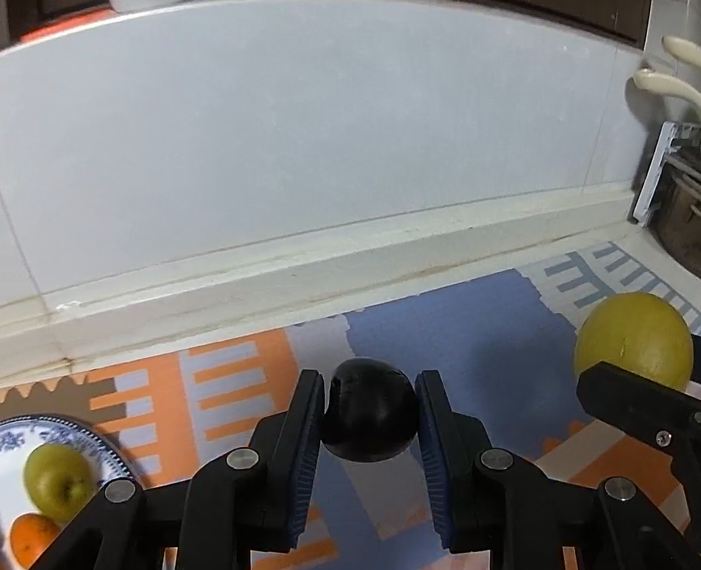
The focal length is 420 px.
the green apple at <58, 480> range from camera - 17 centimeters
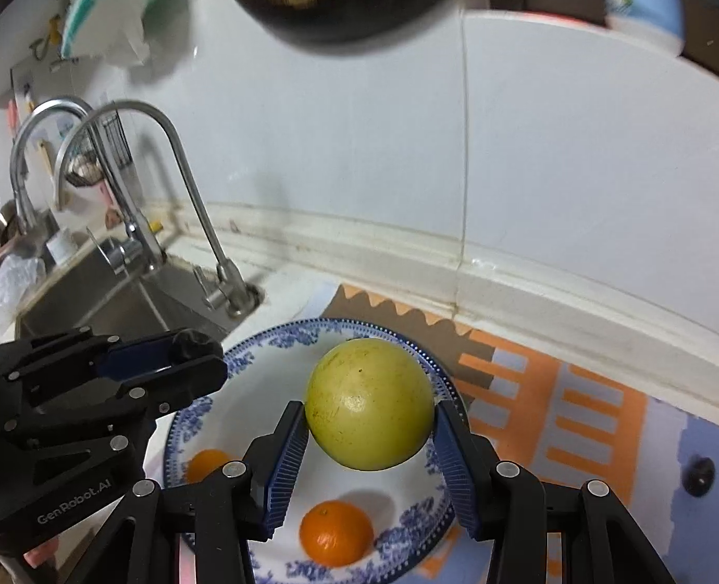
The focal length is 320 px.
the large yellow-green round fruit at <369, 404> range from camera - 10 centimeters
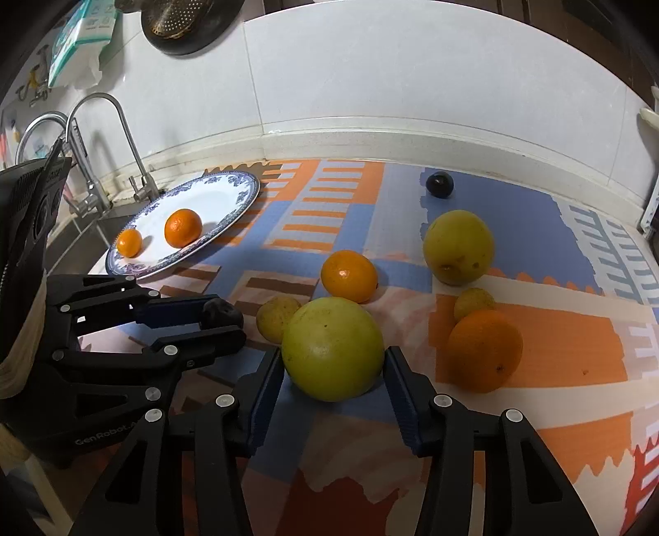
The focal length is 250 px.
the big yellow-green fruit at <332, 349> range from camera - 10 centimeters
